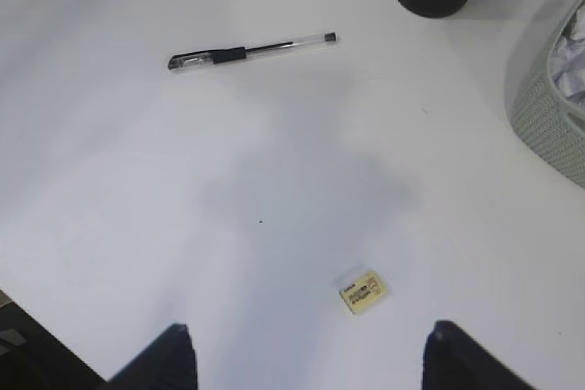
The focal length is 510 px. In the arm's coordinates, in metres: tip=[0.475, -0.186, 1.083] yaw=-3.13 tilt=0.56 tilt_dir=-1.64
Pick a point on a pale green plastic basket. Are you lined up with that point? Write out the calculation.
Pale green plastic basket: pixel (582, 146)
Going straight down, the gripper lands at: (282, 307)
Gap right in the picture ≈ 0.225 m
Gap up in the picture ≈ 0.119 m
Picture right, in the arm's axes = (cos(yaw), sin(yaw)) = (cos(-3.13), sin(-3.13)) = (-1.000, -0.012)
Picture up, in the arm's axes = (-sin(yaw), cos(yaw)) = (0.012, -1.000)
Move = gap right × picture right + gap up × picture up = 0.225 × (-1.000, -0.012) + 0.119 × (0.012, -1.000) = (-0.224, -0.122) m
Target = tip + move = (0.475, -0.186) + (-0.224, -0.122) = (0.251, -0.308) m
Length of the move = √((-0.224)² + (-0.122)²) = 0.255 m
Lined up (within 0.02 m)? 0.255 ≥ 0.02, so no
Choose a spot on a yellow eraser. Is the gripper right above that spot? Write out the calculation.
Yellow eraser: pixel (367, 290)
Going straight down, the gripper lands at: (282, 307)
Gap right in the picture ≈ 0.068 m
Gap up in the picture ≈ 0.013 m
Picture right, in the arm's axes = (cos(yaw), sin(yaw)) = (cos(-3.13), sin(-3.13)) = (-1.000, -0.012)
Picture up, in the arm's axes = (-sin(yaw), cos(yaw)) = (0.012, -1.000)
Move = gap right × picture right + gap up × picture up = 0.068 × (-1.000, -0.012) + 0.013 × (0.012, -1.000) = (-0.068, -0.014) m
Target = tip + move = (0.475, -0.186) + (-0.068, -0.014) = (0.407, -0.200) m
Length of the move = √((-0.068)² + (-0.014)²) = 0.069 m
Lined up (within 0.02 m)? 0.069 ≥ 0.02, so no
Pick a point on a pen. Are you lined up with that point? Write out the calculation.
Pen: pixel (217, 56)
Going straight down, the gripper lands at: (282, 307)
Gap right in the picture ≈ -0.055 m
Gap up in the picture ≈ 0.219 m
Picture right, in the arm's axes = (cos(yaw), sin(yaw)) = (cos(-3.13), sin(-3.13)) = (-1.000, -0.012)
Picture up, in the arm's axes = (-sin(yaw), cos(yaw)) = (0.012, -1.000)
Move = gap right × picture right + gap up × picture up = -0.055 × (-1.000, -0.012) + 0.219 × (0.012, -1.000) = (0.058, -0.218) m
Target = tip + move = (0.475, -0.186) + (0.058, -0.218) = (0.533, -0.404) m
Length of the move = √(0.058² + (-0.218)²) = 0.226 m
Lined up (within 0.02 m)? 0.226 ≥ 0.02, so no
